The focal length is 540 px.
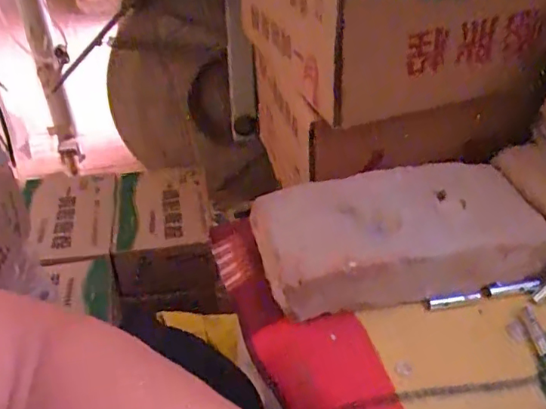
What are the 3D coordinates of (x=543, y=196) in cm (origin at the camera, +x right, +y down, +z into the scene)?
(24.2, -0.7, 49.1)

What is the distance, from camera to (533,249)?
444 millimetres

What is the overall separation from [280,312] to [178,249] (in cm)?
32.1

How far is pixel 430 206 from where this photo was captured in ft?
1.520

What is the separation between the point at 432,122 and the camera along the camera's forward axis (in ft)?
1.756

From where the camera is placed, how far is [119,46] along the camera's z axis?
0.919m

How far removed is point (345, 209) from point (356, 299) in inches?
3.09

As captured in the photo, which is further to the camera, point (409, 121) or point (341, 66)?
point (409, 121)

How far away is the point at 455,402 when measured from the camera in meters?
0.376

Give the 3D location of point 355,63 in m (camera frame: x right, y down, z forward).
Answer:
(0.071, -0.122, 0.473)

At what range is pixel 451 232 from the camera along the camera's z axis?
17.30 inches

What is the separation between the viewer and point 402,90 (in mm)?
509

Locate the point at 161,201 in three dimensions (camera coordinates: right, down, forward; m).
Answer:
(-0.168, -0.005, 0.817)

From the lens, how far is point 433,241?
430mm

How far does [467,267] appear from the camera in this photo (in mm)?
436

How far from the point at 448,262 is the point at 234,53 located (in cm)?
51.4

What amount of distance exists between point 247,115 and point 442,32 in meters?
0.492

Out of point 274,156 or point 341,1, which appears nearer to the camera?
point 341,1

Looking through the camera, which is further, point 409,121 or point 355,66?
point 409,121

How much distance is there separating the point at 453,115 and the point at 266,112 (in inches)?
14.67

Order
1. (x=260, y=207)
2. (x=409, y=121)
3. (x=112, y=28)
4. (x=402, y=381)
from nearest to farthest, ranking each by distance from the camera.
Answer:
(x=402, y=381) → (x=260, y=207) → (x=409, y=121) → (x=112, y=28)

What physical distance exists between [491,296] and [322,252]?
5.89 inches

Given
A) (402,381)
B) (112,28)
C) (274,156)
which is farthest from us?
(274,156)
